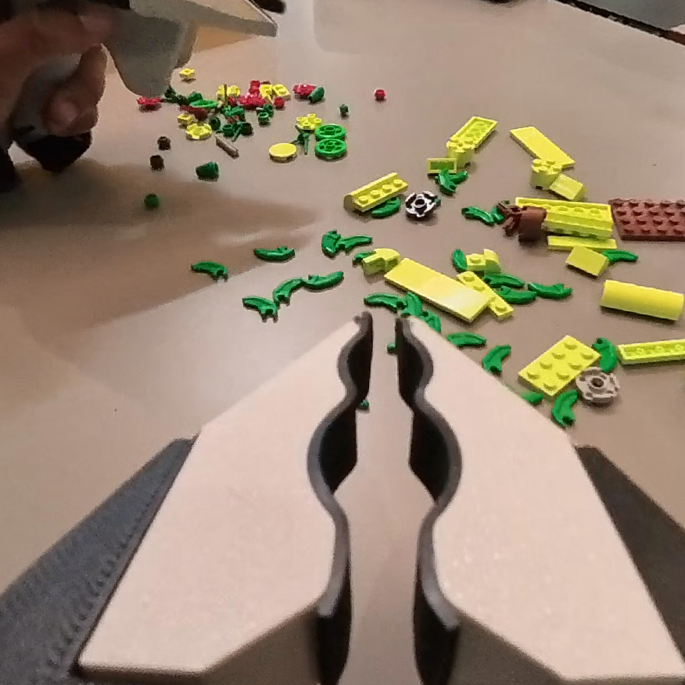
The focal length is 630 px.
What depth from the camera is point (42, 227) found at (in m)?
0.334

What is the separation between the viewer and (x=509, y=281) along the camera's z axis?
0.919ft

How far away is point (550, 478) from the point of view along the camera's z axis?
85 mm

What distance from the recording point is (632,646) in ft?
0.204

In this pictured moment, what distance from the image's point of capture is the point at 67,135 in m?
0.352

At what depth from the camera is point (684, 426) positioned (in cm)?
21.8

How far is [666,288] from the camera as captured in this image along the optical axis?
0.275m

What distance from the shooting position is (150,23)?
30.6cm

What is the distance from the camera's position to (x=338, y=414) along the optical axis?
3.96 inches
